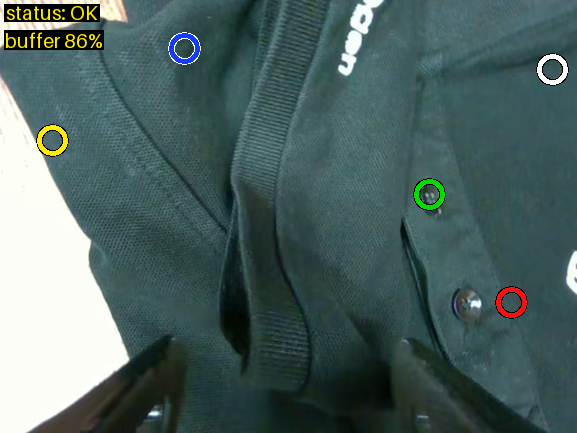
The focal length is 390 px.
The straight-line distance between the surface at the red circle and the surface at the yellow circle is 16 centimeters.
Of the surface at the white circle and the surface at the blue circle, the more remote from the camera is the surface at the white circle.
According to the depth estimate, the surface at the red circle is 14 centimeters from the camera.
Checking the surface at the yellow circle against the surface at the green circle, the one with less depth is the surface at the yellow circle.
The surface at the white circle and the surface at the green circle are 8 centimeters apart.
